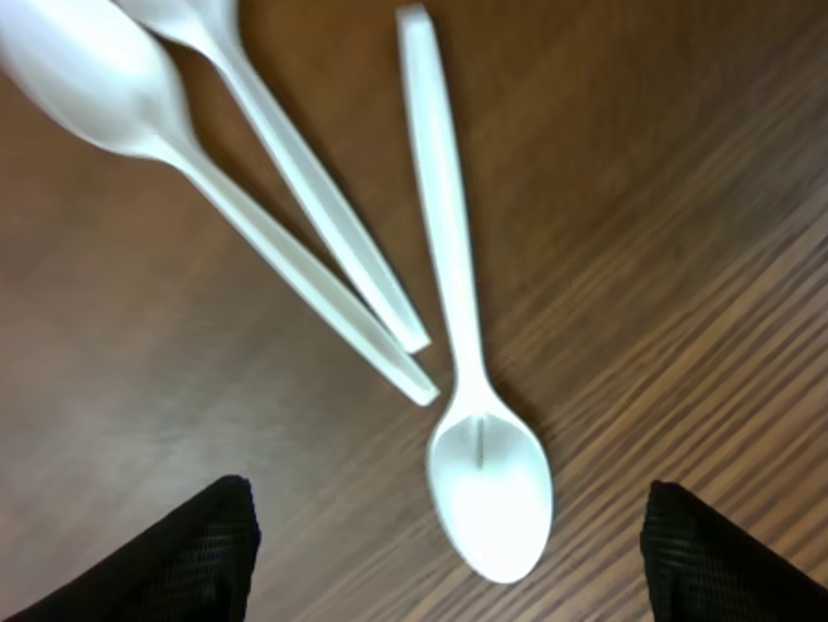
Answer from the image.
lateral move to align with the thin white plastic spoon at (91, 67) = left by 107 mm
axial distance tip to the thin white plastic spoon at (91, 67) = 115 mm
Gripper-view vertical move to the thin white plastic spoon at (91, 67) = up
